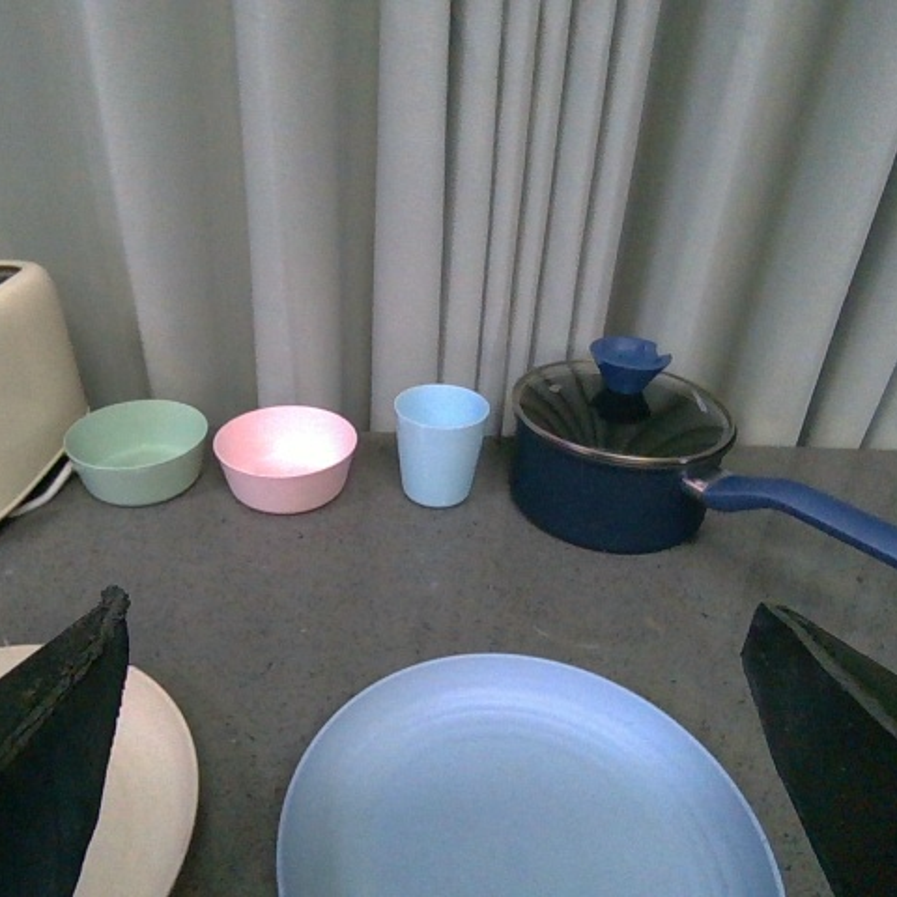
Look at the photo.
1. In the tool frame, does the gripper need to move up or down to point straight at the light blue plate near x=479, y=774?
down
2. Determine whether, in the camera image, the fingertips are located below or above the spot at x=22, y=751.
above
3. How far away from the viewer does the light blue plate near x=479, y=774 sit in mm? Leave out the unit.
386
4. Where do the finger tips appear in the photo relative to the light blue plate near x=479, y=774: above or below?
above
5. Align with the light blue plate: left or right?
right
